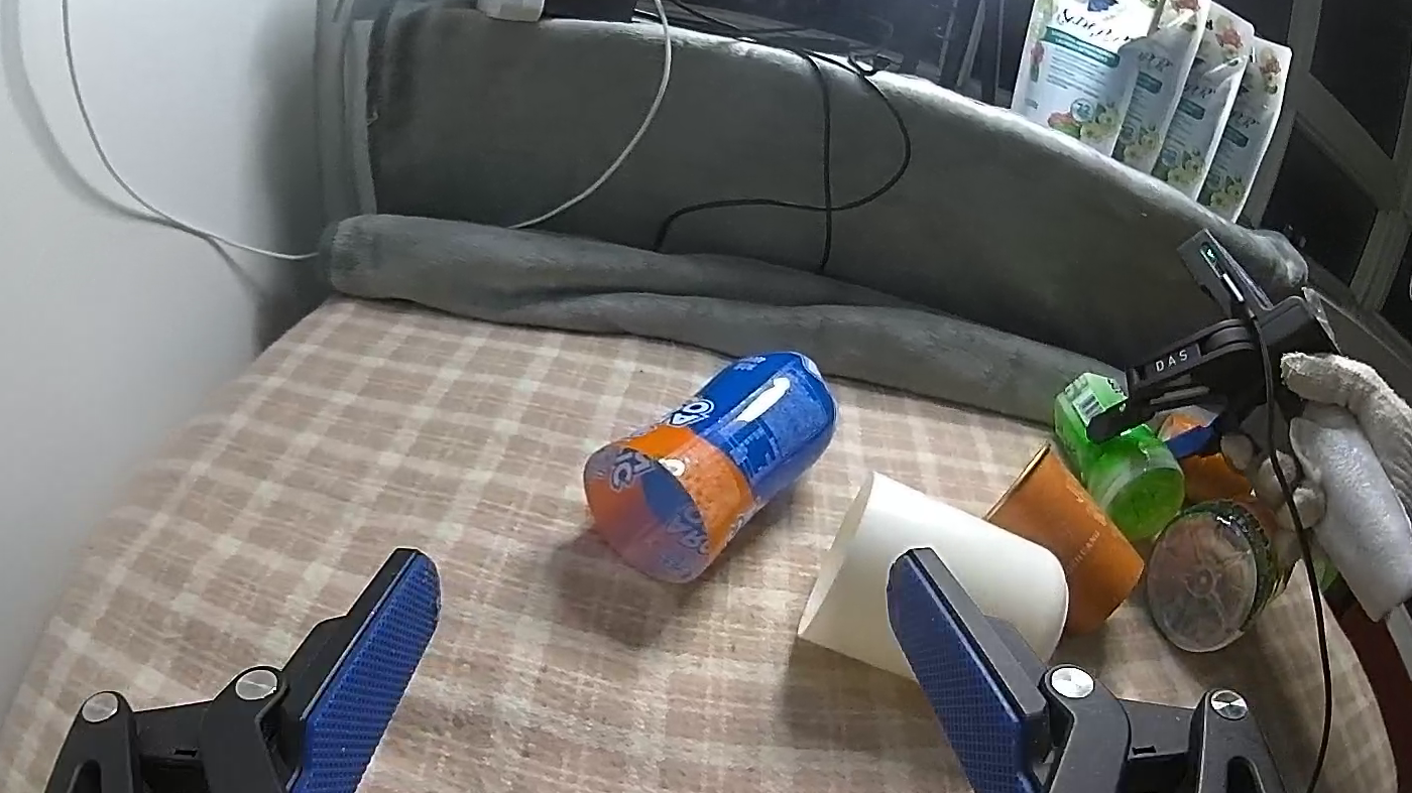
- Does the blue-and-orange cup at [712, 460] measure less than 2 centimetres from side to side? Format: JSON
- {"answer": false}
- what is distance of the blue-and-orange cup at [712, 460] to the camera
(in centimeters) Format: JSON
- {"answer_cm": 23.6}
- If you measured straight from the white cup at [985, 566] to the blue-and-orange cup at [712, 460] with a ruler, what would you get? (in centimeters) Format: JSON
- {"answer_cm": 11.2}
- Work out how long the blue-and-orange cup at [712, 460] is. (in centimeters) Format: JSON
- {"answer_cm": 12.5}
